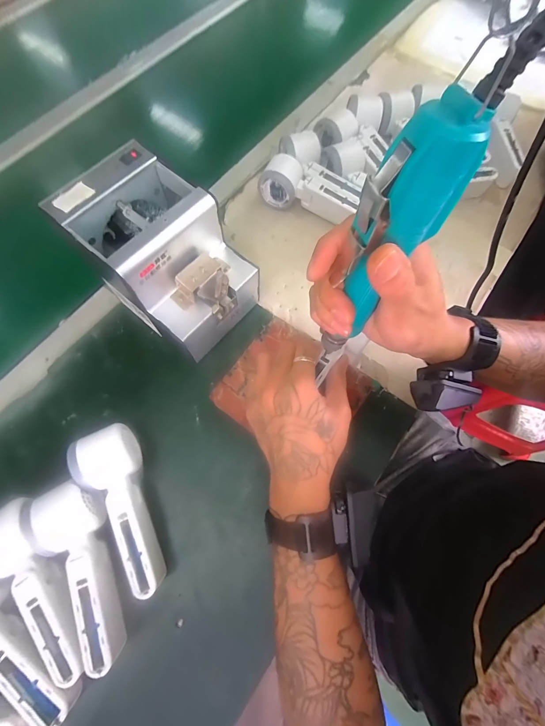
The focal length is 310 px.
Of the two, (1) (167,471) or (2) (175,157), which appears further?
(2) (175,157)

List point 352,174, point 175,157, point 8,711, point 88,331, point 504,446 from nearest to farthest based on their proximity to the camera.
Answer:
point 8,711 < point 88,331 < point 352,174 < point 504,446 < point 175,157

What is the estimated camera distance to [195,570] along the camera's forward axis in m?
0.32

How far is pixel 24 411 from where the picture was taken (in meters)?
0.36

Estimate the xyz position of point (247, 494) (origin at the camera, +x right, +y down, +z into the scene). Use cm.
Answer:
(-2.9, 15.0, 35.0)

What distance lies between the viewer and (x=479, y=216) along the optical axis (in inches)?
18.75

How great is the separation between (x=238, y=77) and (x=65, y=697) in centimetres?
187.8

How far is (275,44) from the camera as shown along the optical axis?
3.861 ft

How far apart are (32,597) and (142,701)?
0.14 metres

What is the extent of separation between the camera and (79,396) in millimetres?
378

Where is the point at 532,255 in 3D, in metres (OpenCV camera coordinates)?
(0.424, -0.175, 0.501)

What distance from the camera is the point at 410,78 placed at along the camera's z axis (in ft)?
1.91

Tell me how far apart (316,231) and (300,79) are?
1.40 meters

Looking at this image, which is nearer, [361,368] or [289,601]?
[289,601]

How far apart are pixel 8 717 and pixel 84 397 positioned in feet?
0.91

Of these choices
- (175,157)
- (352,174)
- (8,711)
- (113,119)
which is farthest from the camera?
(175,157)

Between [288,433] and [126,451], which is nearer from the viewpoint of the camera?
[288,433]

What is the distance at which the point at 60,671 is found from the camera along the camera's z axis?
0.26 meters

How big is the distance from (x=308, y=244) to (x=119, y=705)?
548mm

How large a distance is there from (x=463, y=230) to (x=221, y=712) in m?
0.63

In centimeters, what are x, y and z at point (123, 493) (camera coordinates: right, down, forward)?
(-15.0, 13.2, 31.0)

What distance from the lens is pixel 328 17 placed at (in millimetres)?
1073

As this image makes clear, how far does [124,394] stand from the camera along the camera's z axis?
38.2 cm
